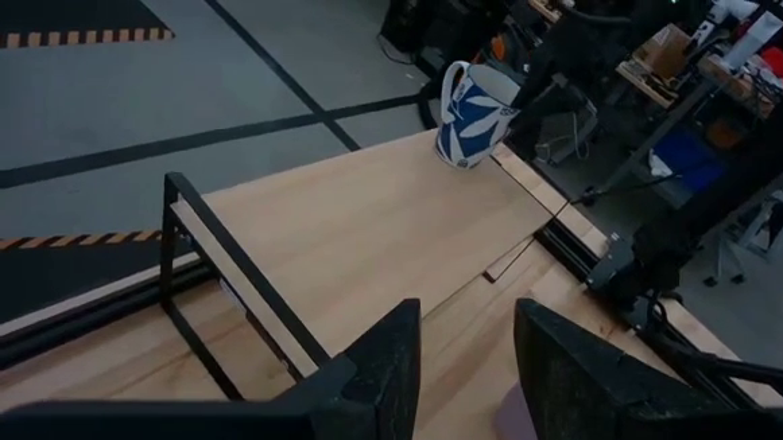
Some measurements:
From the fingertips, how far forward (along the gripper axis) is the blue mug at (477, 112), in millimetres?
Around 432 mm forward.

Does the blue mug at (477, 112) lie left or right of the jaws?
Going by the photo, right.

